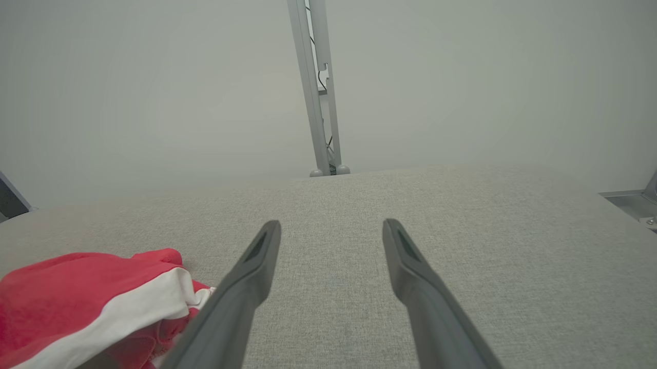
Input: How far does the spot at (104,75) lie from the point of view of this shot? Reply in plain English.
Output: 58.8 cm.
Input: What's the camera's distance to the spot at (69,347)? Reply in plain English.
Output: Roughly 13.2 cm from the viewpoint.
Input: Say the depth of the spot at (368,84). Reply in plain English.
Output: Close to 60.4 cm.
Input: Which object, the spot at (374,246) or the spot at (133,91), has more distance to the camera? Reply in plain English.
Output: The spot at (133,91).
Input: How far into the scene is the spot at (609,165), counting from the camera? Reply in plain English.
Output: Roughly 68.6 cm.
